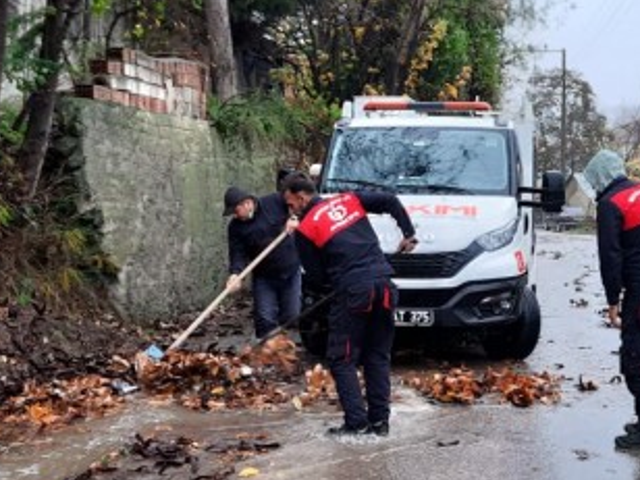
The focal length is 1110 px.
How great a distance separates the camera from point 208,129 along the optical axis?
14.7 metres

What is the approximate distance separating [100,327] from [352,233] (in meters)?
4.26

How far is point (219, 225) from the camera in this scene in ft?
48.4

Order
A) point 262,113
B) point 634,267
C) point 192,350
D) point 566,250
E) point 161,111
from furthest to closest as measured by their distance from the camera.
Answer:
point 566,250 → point 262,113 → point 161,111 → point 192,350 → point 634,267

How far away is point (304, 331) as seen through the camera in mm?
10126

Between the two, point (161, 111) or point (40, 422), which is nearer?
point (40, 422)

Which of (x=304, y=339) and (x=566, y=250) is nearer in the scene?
(x=304, y=339)

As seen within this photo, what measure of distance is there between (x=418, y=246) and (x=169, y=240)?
4.28m

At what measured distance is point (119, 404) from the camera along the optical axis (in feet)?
28.4

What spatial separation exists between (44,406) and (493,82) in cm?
2615

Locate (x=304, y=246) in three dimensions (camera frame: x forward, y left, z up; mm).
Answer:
(7630, 101, -43)

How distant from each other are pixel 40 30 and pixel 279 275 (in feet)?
10.1

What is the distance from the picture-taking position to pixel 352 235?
7243 millimetres

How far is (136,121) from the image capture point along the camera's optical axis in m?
12.2

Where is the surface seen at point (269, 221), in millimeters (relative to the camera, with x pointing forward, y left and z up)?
(9608, 430, 160)

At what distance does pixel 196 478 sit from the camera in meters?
6.37

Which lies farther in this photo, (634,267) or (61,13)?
(61,13)

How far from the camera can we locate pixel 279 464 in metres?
6.64

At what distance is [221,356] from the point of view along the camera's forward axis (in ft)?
31.3

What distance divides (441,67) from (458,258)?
2022 centimetres

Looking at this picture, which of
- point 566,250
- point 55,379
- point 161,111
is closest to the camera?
point 55,379

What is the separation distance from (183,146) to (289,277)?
425 cm

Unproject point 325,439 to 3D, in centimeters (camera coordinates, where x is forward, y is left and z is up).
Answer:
(723, -4, -129)
